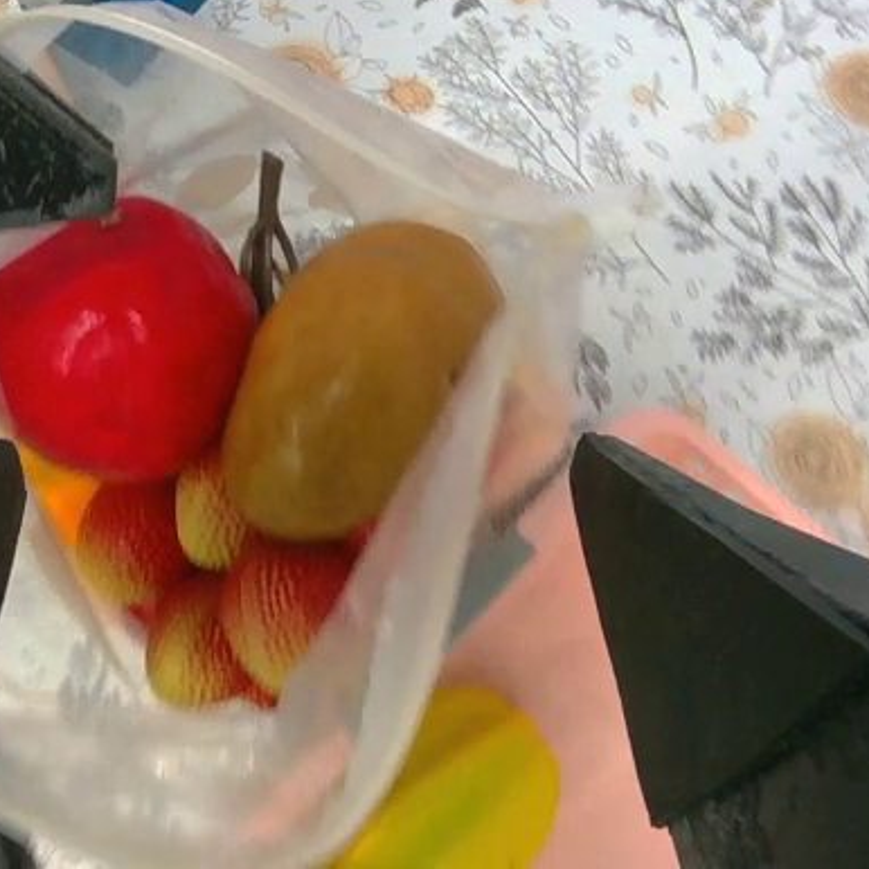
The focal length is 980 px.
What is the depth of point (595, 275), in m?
0.42
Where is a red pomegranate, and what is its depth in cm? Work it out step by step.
Position in the image: (120, 307)
Edge pixels: (12, 422), (236, 271)
Size in pixels = sqrt((236 - 12)^2 + (422 - 271)^2) = 270 px
Physical size ≈ 6.6 cm
Distance = focal length * physical size / size in pixels = 980 * 6.6 / 270 = 24.0 cm
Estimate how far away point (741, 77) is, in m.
0.45
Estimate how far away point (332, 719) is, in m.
0.21
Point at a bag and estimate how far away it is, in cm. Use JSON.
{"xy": [160, 789], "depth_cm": 22.0}
